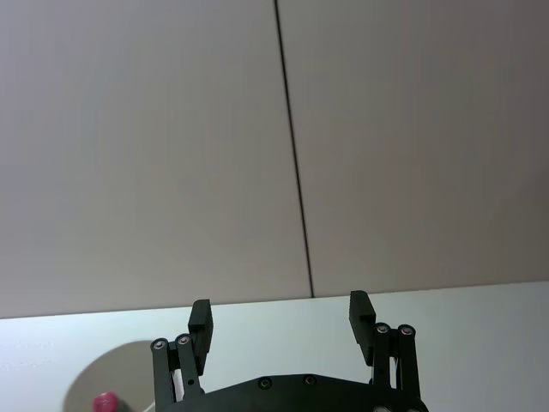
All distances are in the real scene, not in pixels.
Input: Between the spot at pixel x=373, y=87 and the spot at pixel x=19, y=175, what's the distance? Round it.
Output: 46cm.
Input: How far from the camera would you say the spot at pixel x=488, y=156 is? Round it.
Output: 41cm.
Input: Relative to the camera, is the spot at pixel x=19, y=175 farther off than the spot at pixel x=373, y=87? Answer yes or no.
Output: Yes.
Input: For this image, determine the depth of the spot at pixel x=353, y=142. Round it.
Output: 41cm.
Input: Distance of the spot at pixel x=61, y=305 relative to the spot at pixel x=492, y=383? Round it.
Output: 59cm.
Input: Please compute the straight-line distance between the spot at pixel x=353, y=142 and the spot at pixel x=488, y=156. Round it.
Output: 17cm.
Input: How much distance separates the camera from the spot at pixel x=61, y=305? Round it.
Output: 53cm.
